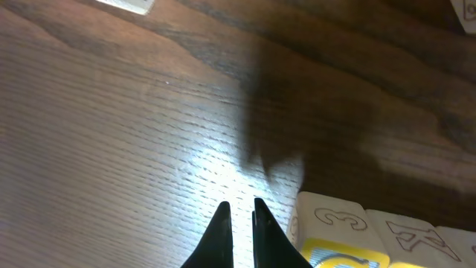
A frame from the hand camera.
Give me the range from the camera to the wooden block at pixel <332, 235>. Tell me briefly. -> From the viewpoint of this photo, the wooden block at pixel <332, 235> is 85 mm away.
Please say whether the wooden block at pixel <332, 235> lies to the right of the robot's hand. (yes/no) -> yes
